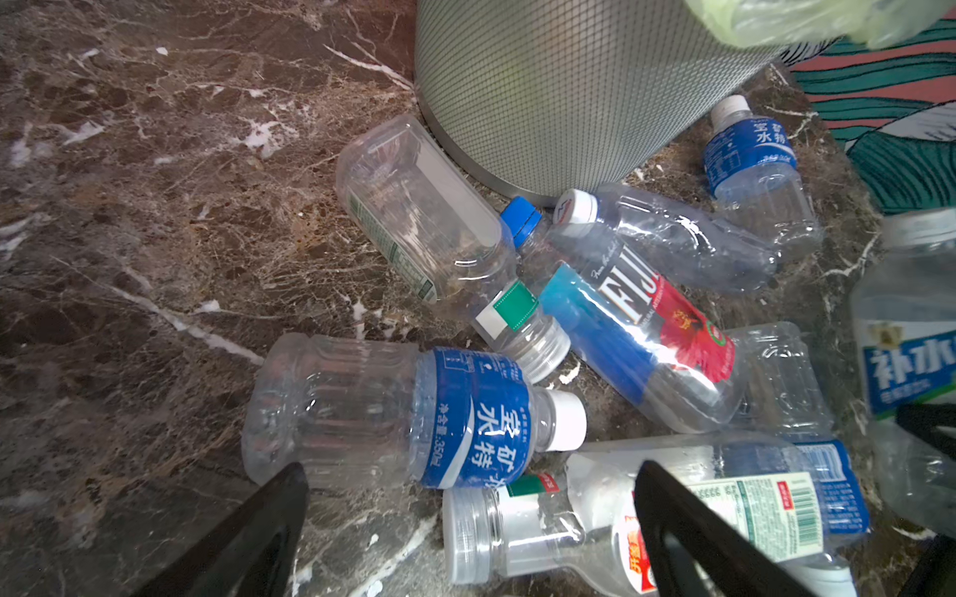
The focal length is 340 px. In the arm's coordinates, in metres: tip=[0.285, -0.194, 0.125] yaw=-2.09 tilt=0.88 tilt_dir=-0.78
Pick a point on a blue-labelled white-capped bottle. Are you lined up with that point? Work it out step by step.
Blue-labelled white-capped bottle: pixel (387, 413)
Going straight down, the gripper lands at: (426, 464)
Offset right in the image ≈ -0.018 m
Offset up in the image ≈ 0.020 m
Image right, in the arm's axes = (cos(yaw), sin(yaw)) = (cos(-2.09), sin(-2.09)) = (-0.496, -0.868)
Image up, in the arm's axes = (-sin(yaw), cos(yaw)) = (0.868, -0.496)
Move = offset right · image right + offset up · image up = -0.018 · (-0.496, -0.868) + 0.020 · (0.868, -0.496) = (0.026, 0.006) m
Goal = tip + move = (0.285, -0.194) + (0.026, 0.006) = (0.311, -0.188) m
Distance to move = √(0.026² + 0.006²) = 0.027 m
Lined up (within 0.02 m)? 0.027 ≥ 0.02, so no
